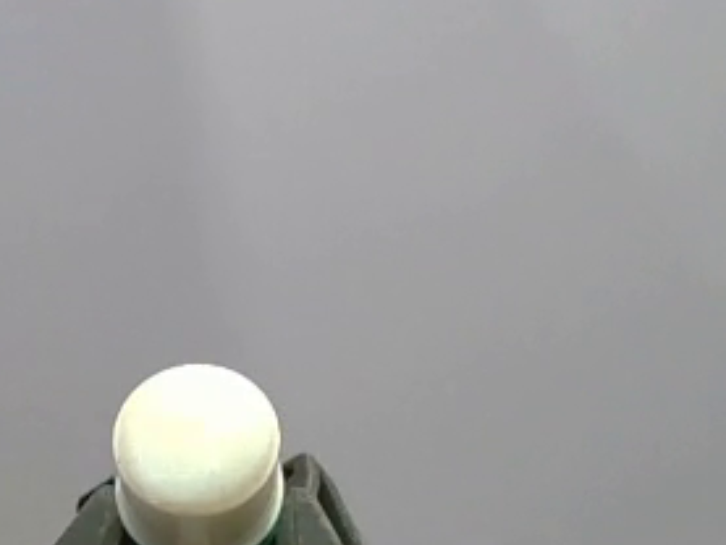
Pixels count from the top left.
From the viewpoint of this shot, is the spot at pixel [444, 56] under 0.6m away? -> no
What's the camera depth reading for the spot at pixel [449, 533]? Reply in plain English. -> Approximately 0.782m.
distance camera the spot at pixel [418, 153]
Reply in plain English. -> It's about 0.792m away.
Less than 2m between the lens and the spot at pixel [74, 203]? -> yes
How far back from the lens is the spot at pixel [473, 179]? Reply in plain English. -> 0.790m or so.
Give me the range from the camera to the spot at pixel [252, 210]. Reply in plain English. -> 0.797m.
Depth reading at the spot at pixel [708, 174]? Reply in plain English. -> Somewhere near 0.784m.
